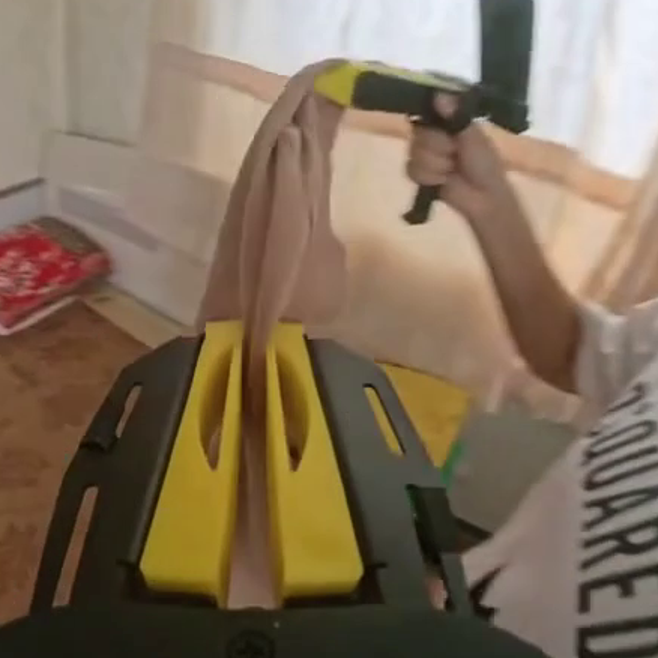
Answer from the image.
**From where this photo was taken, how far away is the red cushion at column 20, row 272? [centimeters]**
201.4 centimeters.

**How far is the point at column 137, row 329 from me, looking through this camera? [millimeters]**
2126 millimeters.

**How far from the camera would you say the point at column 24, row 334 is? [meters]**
1.903 meters.

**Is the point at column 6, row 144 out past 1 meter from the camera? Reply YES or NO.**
YES.

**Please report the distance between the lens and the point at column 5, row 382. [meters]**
1.624 meters.

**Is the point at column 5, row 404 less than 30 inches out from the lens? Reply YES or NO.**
NO.

